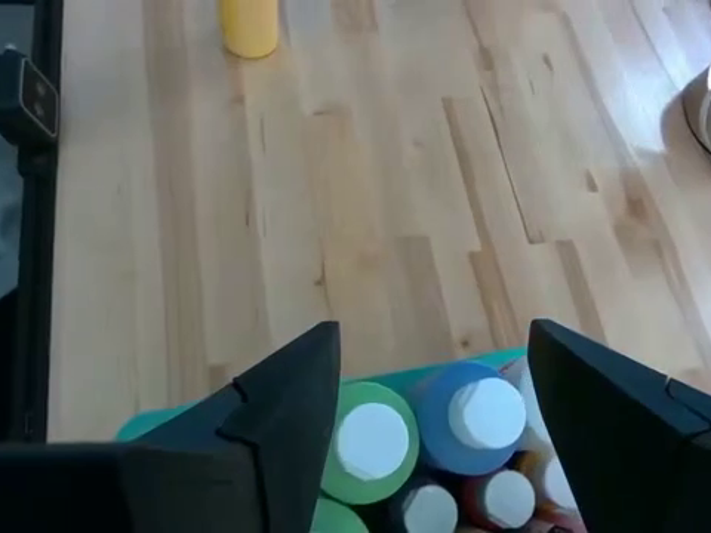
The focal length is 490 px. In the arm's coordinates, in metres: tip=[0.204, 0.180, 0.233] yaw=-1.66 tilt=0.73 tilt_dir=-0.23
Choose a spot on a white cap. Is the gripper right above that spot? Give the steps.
White cap: at (486, 404)
Spot straight below the gripper: (392, 394)
Offset right in the image ~ 0.035 m
Offset up in the image ~ -0.005 m
Image right, in the arm's axes = (cos(yaw), sin(yaw)) = (cos(-1.66), sin(-1.66)) = (-0.089, -0.996)
Image up, in the arm's axes = (-sin(yaw), cos(yaw)) = (0.996, -0.089)
Move = offset right * image right + offset up * image up = 0.035 * (-0.089, -0.996) + (-0.005) * (0.996, -0.089) = (-0.008, -0.034) m
New position = tip + move = (0.204, 0.180) + (-0.008, -0.034) = (0.196, 0.146) m
Length of the move = sqrt((-0.008)**2 + (-0.034)**2) = 0.035 m
Lined up (within 0.02 m)? 0.035 >= 0.02, so no
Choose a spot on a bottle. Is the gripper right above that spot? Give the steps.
Bottle: at (375, 438)
Spot straight below the gripper: (392, 394)
Offset right in the image ~ -0.009 m
Offset up in the image ~ -0.019 m
Image right, in the arm's axes = (cos(yaw), sin(yaw)) = (cos(-1.66), sin(-1.66)) = (-0.089, -0.996)
Image up, in the arm's axes = (-sin(yaw), cos(yaw)) = (0.996, -0.089)
Move = offset right * image right + offset up * image up = -0.009 * (-0.089, -0.996) + (-0.019) * (0.996, -0.089) = (-0.018, 0.011) m
New position = tip + move = (0.204, 0.180) + (-0.018, 0.011) = (0.186, 0.191) m
Length of the move = sqrt((-0.018)**2 + 0.011**2) = 0.021 m
Lined up (within 0.02 m)? 0.021 >= 0.02, so no
